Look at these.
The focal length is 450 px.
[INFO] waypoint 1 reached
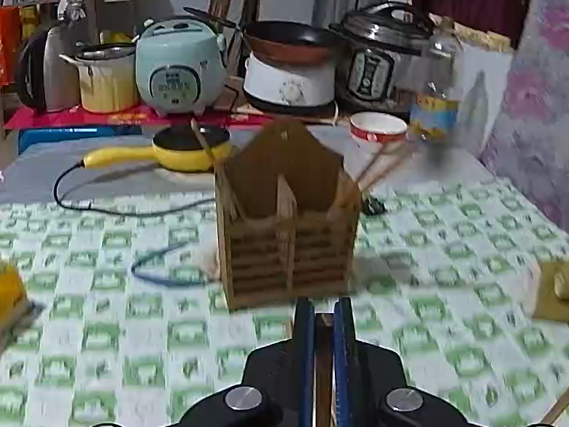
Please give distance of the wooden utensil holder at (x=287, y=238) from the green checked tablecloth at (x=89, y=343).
240 millimetres.

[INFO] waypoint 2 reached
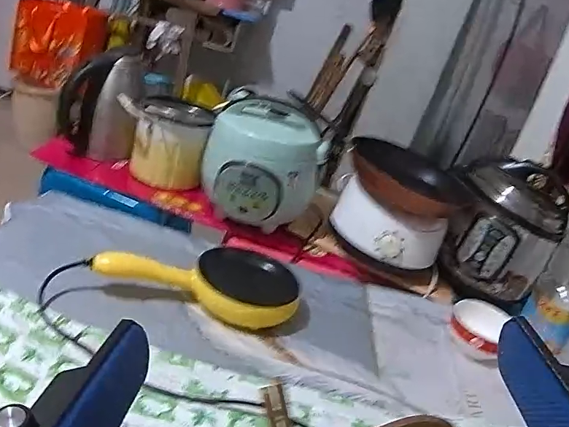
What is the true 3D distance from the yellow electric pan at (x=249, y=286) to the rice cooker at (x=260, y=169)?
223 millimetres.

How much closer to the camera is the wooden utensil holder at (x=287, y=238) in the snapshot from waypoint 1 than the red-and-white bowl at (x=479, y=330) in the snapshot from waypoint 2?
194 millimetres.

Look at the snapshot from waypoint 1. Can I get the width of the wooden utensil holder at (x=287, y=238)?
149 millimetres.

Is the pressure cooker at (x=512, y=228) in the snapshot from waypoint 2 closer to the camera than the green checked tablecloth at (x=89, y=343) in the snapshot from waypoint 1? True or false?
False.

